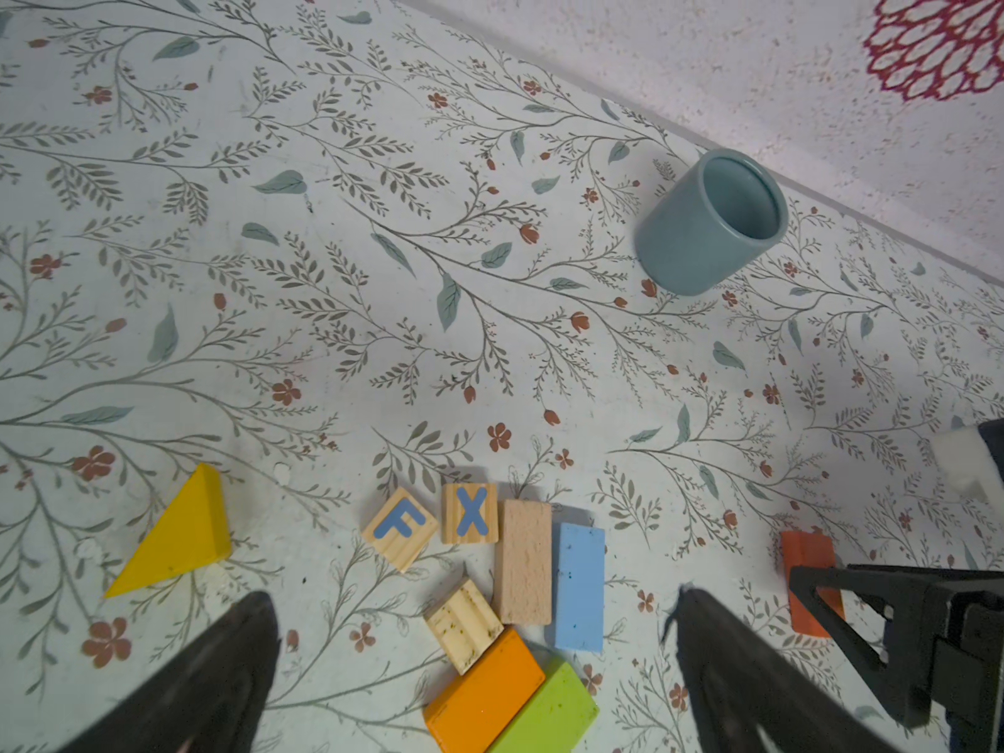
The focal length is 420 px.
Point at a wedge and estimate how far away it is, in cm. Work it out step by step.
Pixel: (175, 537)
Edges: (153, 528), (205, 566)
Apparent size = sqrt((205 - 153)^2 + (566 - 528)^2) = 64 px
True size ≈ 2.7 cm
Depth = focal length * true size / apparent size = 420 * 2.7 / 64 = 17.7 cm
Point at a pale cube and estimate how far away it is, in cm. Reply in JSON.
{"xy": [464, 622], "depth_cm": 21.8}
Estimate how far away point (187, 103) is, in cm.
27.9
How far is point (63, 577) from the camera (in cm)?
19.0
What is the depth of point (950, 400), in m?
0.402
